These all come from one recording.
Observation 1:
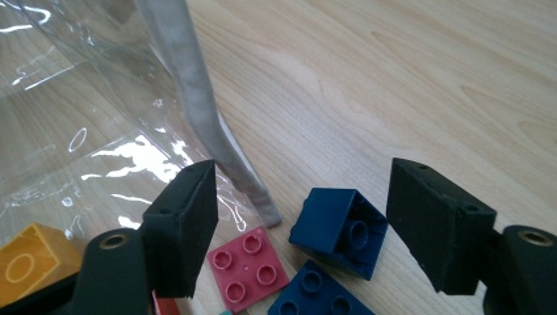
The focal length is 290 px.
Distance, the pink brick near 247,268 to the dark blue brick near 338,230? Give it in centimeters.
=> Approx. 4.9 centimetres.
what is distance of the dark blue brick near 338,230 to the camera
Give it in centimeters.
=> Approx. 12.1 centimetres.
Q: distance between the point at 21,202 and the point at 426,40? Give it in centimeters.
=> Approx. 29.4 centimetres.
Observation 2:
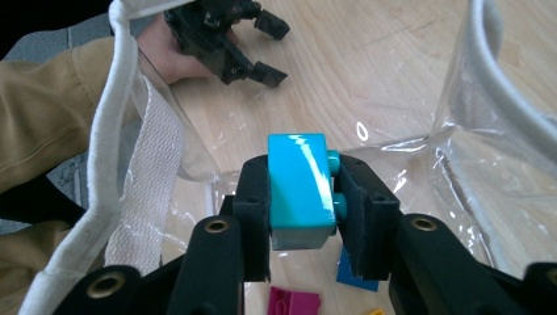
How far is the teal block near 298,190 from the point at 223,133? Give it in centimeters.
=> Approx. 24.2 centimetres.
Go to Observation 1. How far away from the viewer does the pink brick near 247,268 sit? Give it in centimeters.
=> Approx. 13.7 centimetres.
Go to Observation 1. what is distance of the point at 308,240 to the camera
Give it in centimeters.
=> Approx. 12.9 centimetres.
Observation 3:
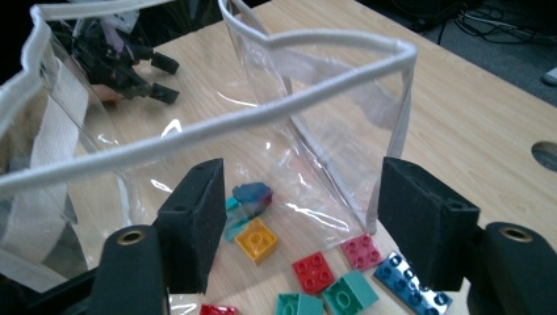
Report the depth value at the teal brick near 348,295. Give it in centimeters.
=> Approx. 25.1 centimetres.
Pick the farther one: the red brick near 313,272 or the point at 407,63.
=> The red brick near 313,272.
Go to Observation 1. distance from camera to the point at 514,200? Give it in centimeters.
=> Approx. 14.9 centimetres.
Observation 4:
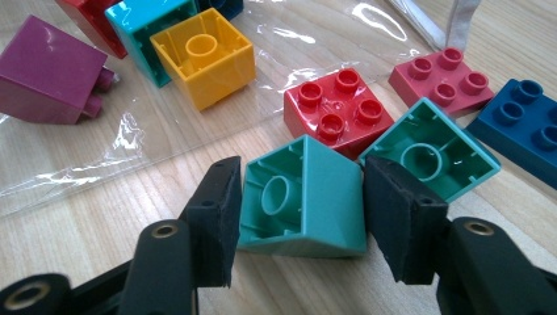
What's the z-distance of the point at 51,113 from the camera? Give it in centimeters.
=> Approx. 11.8 centimetres.
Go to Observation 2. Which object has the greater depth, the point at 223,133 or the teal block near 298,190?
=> The point at 223,133.
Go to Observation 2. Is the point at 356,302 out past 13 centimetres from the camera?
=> Yes.
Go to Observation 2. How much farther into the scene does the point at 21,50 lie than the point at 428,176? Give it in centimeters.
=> Approx. 107.7 centimetres.
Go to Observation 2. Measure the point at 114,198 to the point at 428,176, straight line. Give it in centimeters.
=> Approx. 26.5 centimetres.
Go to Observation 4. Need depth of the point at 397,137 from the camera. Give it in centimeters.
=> Approx. 10.2 centimetres.
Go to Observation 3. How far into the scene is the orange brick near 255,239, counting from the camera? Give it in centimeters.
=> Approx. 28.6 centimetres.
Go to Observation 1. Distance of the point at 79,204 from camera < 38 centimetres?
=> Yes.
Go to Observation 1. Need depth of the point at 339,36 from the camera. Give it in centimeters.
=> Approx. 21.8 centimetres.
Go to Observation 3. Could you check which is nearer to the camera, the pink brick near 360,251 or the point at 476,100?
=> The pink brick near 360,251.
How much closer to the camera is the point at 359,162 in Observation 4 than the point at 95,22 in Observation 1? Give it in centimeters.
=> 14.7 centimetres.
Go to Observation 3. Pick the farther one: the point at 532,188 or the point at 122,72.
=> The point at 122,72.
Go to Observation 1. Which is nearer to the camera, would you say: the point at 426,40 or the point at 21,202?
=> The point at 21,202.
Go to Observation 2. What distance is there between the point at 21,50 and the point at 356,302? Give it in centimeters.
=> Approx. 180.6 centimetres.
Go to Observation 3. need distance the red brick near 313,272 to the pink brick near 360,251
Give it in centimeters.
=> Approx. 5.4 centimetres.
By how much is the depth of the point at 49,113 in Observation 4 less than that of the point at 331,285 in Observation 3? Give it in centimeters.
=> 14.2 centimetres.
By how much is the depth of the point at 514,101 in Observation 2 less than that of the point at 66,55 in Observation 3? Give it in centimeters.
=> 14.6 centimetres.
